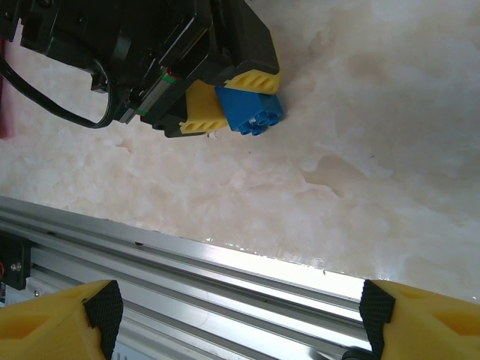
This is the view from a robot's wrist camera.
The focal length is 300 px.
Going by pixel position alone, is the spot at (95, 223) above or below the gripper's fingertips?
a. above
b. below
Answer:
a
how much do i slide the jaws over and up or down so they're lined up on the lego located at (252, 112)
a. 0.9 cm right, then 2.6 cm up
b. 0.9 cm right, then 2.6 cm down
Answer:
a
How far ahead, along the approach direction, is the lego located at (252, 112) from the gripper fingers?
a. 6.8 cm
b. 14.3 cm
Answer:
b
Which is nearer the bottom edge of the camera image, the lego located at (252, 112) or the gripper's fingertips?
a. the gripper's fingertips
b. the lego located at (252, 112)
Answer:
a
